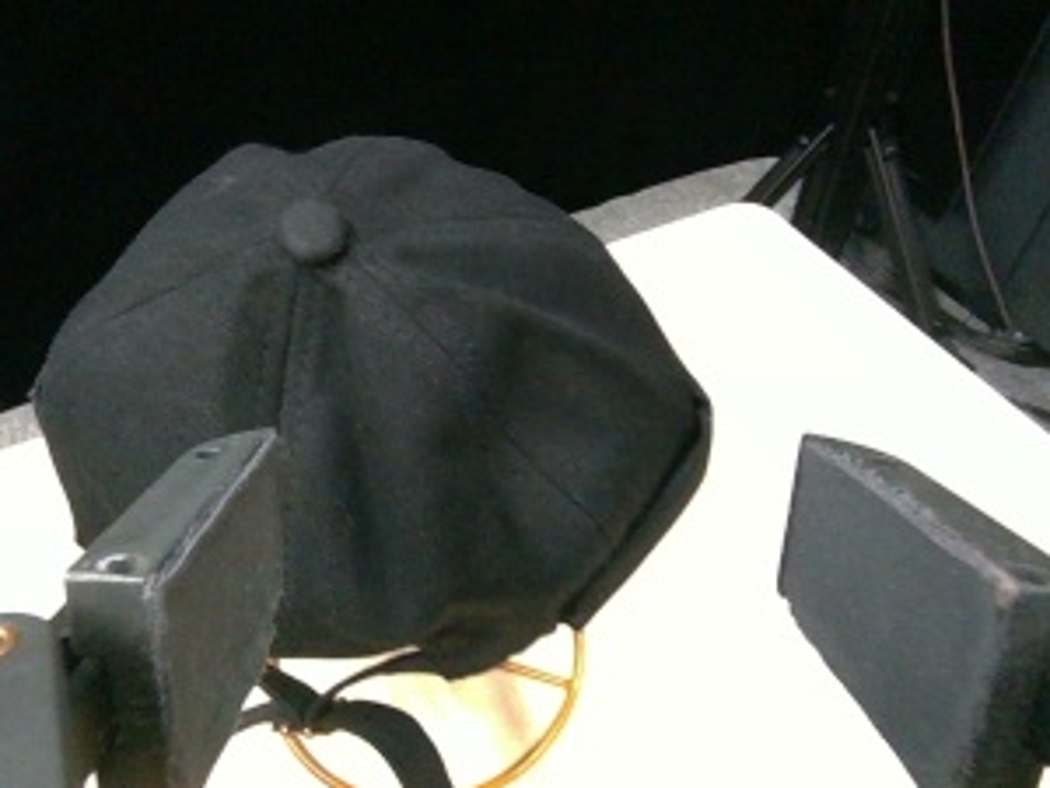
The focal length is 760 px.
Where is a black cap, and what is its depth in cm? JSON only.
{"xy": [351, 299], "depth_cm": 17.7}
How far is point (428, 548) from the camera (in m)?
0.184
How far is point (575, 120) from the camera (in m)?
1.236
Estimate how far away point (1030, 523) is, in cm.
39.4
